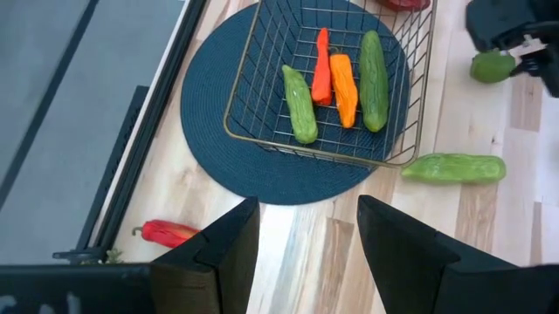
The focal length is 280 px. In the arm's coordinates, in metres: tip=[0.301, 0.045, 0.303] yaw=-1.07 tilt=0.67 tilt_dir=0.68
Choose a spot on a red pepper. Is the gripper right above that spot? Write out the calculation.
Red pepper: at (168, 234)
Spot straight below the gripper: (320, 239)
Offset right in the picture: about -0.219 m
Offset up in the picture: about 0.007 m
Picture right, in the arm's axes = (cos(yaw), sin(yaw)) = (cos(-1.07), sin(-1.07)) = (0.480, -0.877)
Picture up, in the arm's axes = (-sin(yaw), cos(yaw)) = (0.877, 0.480)
Move = offset right * picture right + offset up * picture up = -0.219 * (0.480, -0.877) + 0.007 * (0.877, 0.480) = (-0.099, 0.195) m
Goal = tip + move = (0.301, 0.045) + (-0.099, 0.195) = (0.202, 0.240) m
Length of the move = sqrt((-0.099)^2 + 0.195^2) = 0.219 m
Lined up (within 0.02 m)? 0.219 >= 0.02, so no
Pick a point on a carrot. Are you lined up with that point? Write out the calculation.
Carrot: at (320, 92)
Spot straight below the gripper: (320, 239)
Offset right in the picture: about 0.010 m
Offset up in the picture: about 0.214 m
Picture right, in the arm's axes = (cos(yaw), sin(yaw)) = (cos(-1.07), sin(-1.07)) = (0.480, -0.877)
Picture up, in the arm's axes = (-sin(yaw), cos(yaw)) = (0.877, 0.480)
Move = offset right * picture right + offset up * picture up = 0.010 * (0.480, -0.877) + 0.214 * (0.877, 0.480) = (0.192, 0.094) m
Goal = tip + move = (0.301, 0.045) + (0.192, 0.094) = (0.493, 0.139) m
Length of the move = sqrt(0.192^2 + 0.094^2) = 0.214 m
Lined up (within 0.02 m)? 0.214 >= 0.02, so no
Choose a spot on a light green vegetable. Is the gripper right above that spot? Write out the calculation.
Light green vegetable: at (438, 168)
Spot straight below the gripper: (320, 239)
Offset right in the picture: about 0.158 m
Offset up in the picture: about 0.086 m
Picture right, in the arm's axes = (cos(yaw), sin(yaw)) = (cos(-1.07), sin(-1.07)) = (0.480, -0.877)
Picture up, in the arm's axes = (-sin(yaw), cos(yaw)) = (0.877, 0.480)
Move = offset right * picture right + offset up * picture up = 0.158 * (0.480, -0.877) + 0.086 * (0.877, 0.480) = (0.151, -0.097) m
Goal = tip + move = (0.301, 0.045) + (0.151, -0.097) = (0.452, -0.052) m
Length of the move = sqrt(0.151^2 + (-0.097)^2) = 0.179 m
Lined up (within 0.02 m)? 0.179 >= 0.02, so no
